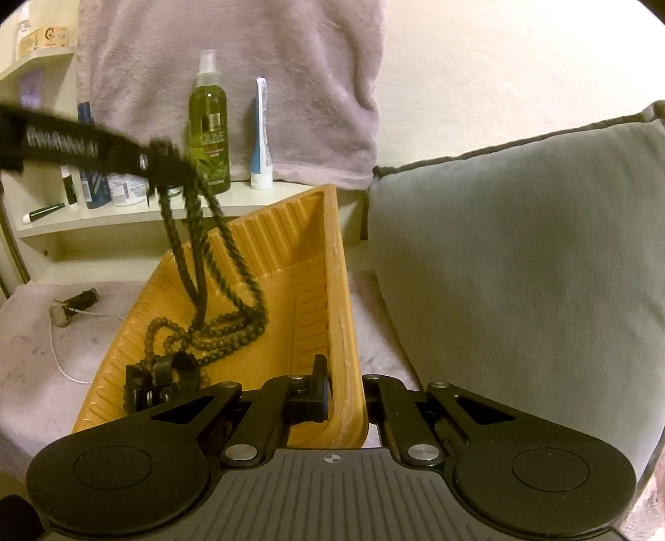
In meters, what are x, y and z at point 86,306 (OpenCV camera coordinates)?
(-0.315, 0.023, 0.298)

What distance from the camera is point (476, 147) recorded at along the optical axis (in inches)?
16.39

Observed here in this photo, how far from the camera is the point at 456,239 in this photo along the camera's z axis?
22.5 centimetres

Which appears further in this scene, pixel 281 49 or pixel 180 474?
pixel 281 49

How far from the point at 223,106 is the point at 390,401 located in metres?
0.353

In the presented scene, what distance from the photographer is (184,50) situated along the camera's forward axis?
0.262 m

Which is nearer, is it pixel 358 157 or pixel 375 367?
pixel 375 367

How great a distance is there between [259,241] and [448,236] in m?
0.189

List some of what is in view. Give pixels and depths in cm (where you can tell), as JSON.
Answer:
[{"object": "green spray bottle", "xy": [209, 133], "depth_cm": 30.4}, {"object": "watch", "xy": [73, 306], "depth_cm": 28.7}, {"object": "orange tray", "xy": [287, 250], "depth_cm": 32.2}, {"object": "grey cushion", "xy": [520, 271], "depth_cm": 17.8}, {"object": "brown bead necklace", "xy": [217, 344]}, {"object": "white shelf", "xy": [137, 212], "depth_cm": 31.2}]

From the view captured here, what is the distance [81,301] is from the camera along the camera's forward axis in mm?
293

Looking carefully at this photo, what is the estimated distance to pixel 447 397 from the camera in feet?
0.256

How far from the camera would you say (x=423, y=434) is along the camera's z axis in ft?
0.207

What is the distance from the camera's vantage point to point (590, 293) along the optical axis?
0.137 metres

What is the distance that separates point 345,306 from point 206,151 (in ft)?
0.948

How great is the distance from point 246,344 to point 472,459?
0.752 ft

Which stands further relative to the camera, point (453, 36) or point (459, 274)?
point (453, 36)

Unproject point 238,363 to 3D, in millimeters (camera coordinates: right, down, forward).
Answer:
(-79, 61, 238)

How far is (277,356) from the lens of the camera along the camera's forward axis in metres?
0.220
